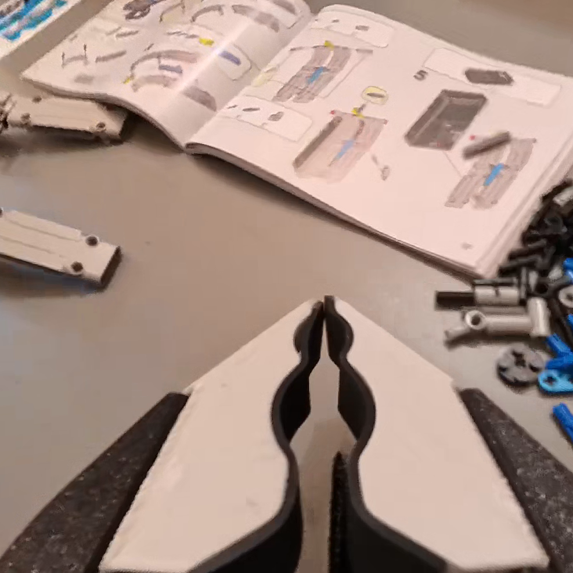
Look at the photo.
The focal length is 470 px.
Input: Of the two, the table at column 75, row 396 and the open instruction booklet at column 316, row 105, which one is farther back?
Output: The open instruction booklet, it's more distant.
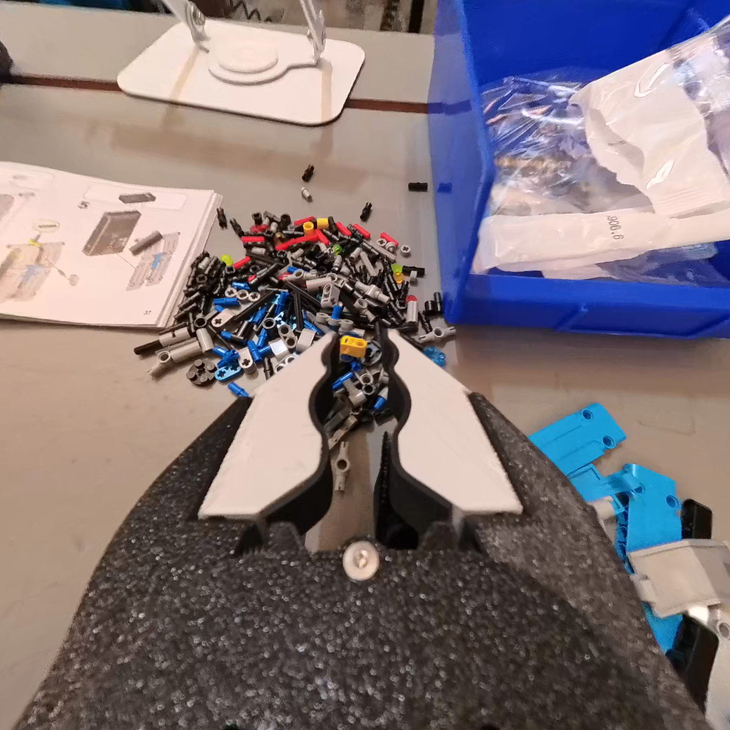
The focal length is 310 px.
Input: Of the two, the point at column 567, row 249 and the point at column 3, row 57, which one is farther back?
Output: The point at column 3, row 57, it's more distant.
